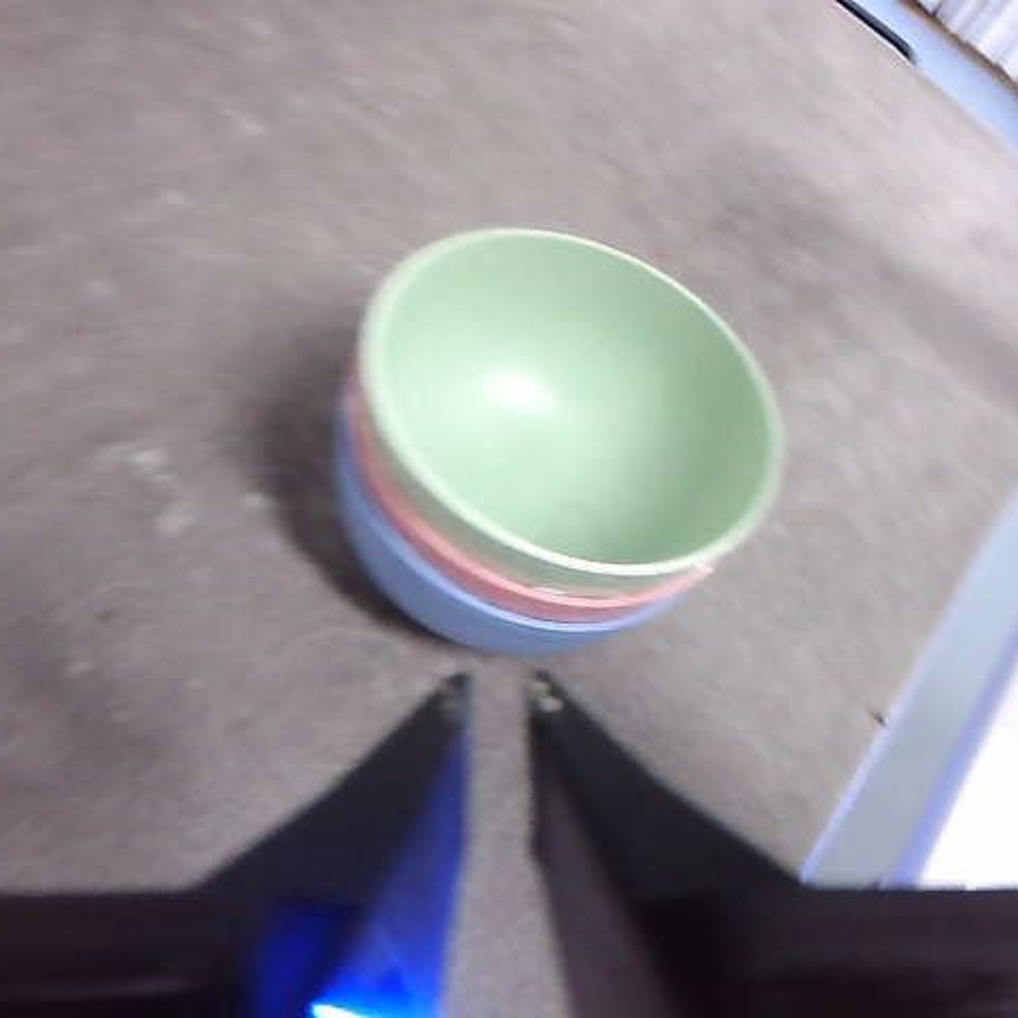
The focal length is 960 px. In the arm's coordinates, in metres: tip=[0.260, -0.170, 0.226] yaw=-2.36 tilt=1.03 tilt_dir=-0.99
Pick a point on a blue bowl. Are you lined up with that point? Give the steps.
Blue bowl: at (410, 582)
Going straight down, the gripper lands at: (283, 1002)
Gap right in the image ≈ 0.019 m
Gap up in the image ≈ 0.118 m
Image right, in the arm's axes = (cos(yaw), sin(yaw)) = (cos(-2.36), sin(-2.36)) = (-0.710, -0.704)
Image up, in the arm's axes = (-sin(yaw), cos(yaw)) = (0.704, -0.710)
Move = gap right * image right + gap up * image up = 0.019 * (-0.710, -0.704) + 0.118 * (0.704, -0.710) = (0.070, -0.097) m
Goal = tip + move = (0.260, -0.170) + (0.070, -0.097) = (0.330, -0.267) m
Distance to move = sqrt(0.070^2 + (-0.097)^2) = 0.120 m
Lined up (within 0.02 m)? 0.120 >= 0.02, so no
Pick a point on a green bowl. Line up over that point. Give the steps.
Green bowl: at (575, 418)
Going straight down, the gripper lands at: (283, 1002)
Gap right in the image ≈ 0.089 m
Gap up in the image ≈ 0.223 m
Image right, in the arm's axes = (cos(yaw), sin(yaw)) = (cos(-2.36), sin(-2.36)) = (-0.710, -0.704)
Image up, in the arm's axes = (-sin(yaw), cos(yaw)) = (0.704, -0.710)
Move = gap right * image right + gap up * image up = 0.089 * (-0.710, -0.704) + 0.223 * (0.704, -0.710) = (0.094, -0.221) m
Goal = tip + move = (0.260, -0.170) + (0.094, -0.221) = (0.354, -0.391) m
Distance to move = sqrt(0.094^2 + (-0.221)^2) = 0.240 m
Lined up to begin with (within 0.02 m)? 0.240 >= 0.02, so no
